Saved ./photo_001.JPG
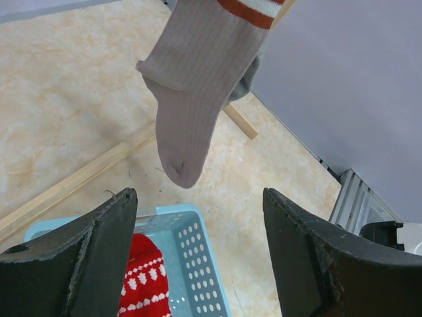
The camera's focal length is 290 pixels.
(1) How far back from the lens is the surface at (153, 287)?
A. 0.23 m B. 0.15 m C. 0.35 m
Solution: C.
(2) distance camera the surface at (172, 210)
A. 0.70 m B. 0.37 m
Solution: B.
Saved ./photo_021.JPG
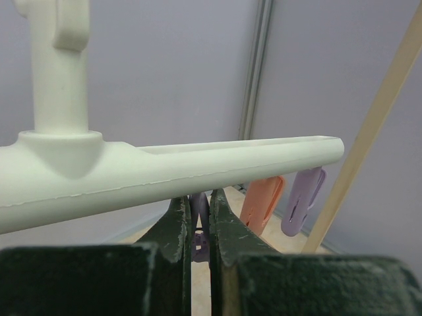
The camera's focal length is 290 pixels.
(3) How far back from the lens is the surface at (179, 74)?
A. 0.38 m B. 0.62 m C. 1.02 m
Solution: B.
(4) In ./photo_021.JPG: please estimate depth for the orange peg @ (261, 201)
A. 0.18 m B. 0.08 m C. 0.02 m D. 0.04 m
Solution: A.
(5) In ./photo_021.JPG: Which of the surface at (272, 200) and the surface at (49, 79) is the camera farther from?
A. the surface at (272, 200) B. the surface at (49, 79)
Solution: A.
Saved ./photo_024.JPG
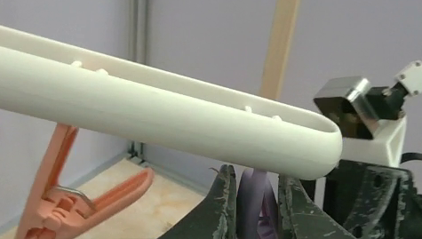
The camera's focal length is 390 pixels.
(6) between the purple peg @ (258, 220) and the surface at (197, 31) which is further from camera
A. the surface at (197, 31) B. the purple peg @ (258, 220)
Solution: A.
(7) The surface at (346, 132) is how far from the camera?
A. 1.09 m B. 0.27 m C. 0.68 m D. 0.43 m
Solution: B.
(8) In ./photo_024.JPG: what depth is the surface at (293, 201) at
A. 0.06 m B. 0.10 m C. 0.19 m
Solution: B.
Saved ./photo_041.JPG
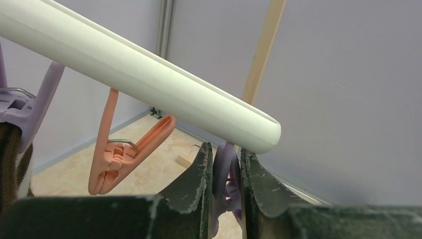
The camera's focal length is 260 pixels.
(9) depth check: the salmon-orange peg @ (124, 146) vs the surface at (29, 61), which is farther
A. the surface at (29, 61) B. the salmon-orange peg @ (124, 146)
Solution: A.
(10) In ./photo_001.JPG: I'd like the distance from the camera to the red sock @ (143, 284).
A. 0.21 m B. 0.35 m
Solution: B.
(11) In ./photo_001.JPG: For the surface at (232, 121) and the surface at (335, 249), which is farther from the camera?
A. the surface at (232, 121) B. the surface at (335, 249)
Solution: A.
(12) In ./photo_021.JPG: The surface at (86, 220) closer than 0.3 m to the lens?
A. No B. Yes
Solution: A.
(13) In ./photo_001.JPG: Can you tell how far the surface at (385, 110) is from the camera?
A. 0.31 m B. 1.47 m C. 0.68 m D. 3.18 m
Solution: C.
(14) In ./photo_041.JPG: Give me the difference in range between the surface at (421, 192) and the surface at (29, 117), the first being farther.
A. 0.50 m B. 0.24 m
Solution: A.
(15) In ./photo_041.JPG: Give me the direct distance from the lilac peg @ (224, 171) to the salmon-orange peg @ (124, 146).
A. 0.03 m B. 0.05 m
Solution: B.
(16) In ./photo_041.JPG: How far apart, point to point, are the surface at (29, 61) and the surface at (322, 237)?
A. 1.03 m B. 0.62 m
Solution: B.
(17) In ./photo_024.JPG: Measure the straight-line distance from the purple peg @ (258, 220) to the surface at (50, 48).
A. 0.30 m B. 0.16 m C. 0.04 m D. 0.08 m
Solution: D.
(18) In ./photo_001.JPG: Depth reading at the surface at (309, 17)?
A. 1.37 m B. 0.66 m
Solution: B.
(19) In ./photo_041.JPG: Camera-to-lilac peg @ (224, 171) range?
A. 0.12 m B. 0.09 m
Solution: A.
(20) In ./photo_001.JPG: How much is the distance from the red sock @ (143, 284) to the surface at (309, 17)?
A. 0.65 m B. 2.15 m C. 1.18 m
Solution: A.
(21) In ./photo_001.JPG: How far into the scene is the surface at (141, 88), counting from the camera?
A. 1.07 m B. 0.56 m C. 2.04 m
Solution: B.
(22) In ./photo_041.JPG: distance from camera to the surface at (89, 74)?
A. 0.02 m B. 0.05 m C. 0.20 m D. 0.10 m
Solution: D.
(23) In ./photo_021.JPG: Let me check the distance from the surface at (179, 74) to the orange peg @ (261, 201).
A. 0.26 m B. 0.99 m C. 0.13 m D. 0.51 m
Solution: D.
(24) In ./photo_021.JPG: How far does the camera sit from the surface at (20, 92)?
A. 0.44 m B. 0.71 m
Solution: A.
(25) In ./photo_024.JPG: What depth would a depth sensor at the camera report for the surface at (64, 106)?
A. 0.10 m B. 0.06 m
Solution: A.
